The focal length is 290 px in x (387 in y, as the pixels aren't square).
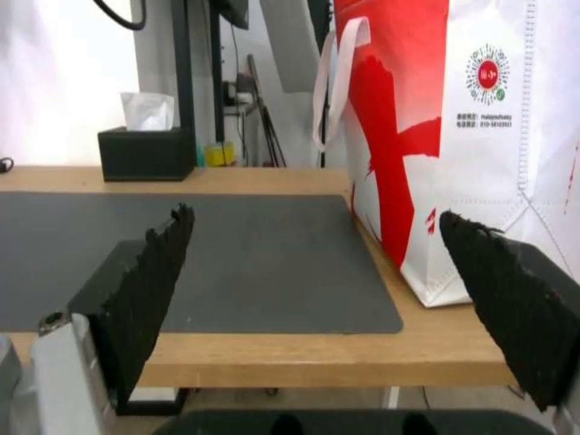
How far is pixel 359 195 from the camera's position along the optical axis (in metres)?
0.440

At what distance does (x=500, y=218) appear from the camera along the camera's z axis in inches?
12.38

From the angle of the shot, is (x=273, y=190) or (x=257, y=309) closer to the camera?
(x=257, y=309)

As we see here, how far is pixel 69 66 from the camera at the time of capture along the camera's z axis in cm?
83.6

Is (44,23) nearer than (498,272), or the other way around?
(498,272)

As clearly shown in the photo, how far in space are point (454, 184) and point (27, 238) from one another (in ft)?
2.075

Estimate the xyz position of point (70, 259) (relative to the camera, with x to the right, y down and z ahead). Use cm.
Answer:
(-31.9, 4.5, 42.2)

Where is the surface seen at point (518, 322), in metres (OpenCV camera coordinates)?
(0.068, 0.023, 0.086)

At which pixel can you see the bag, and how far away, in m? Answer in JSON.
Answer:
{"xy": [484, 150], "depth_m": 0.305}

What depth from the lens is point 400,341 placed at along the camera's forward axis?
299 mm

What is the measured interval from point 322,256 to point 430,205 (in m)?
0.168

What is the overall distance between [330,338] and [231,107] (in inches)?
74.32

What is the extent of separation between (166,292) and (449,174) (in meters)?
0.303

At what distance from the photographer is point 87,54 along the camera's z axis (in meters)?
0.829

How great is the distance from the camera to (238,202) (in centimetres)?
62.1

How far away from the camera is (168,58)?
1012mm

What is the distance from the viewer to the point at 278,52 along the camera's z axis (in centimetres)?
202.5

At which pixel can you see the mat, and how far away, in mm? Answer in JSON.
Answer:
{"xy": [242, 266], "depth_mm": 412}

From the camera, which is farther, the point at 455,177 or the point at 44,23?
the point at 44,23
